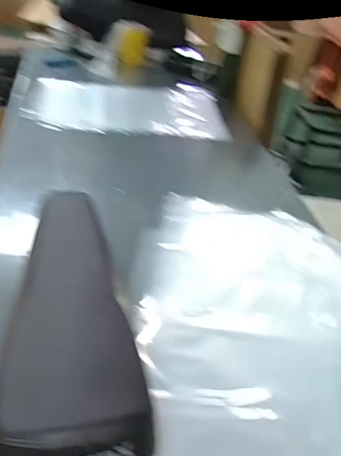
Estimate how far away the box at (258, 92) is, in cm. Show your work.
Edges: (258, 24), (267, 146)
Physical span ≈ 42.7 cm
Span in the image = √((267 − 258)² + (146 − 24)²) = 122 px
Focal length ≈ 380 px
Distance = focal length × physical span / span in the image = 380 × 42.7 / 122 = 133.0 cm
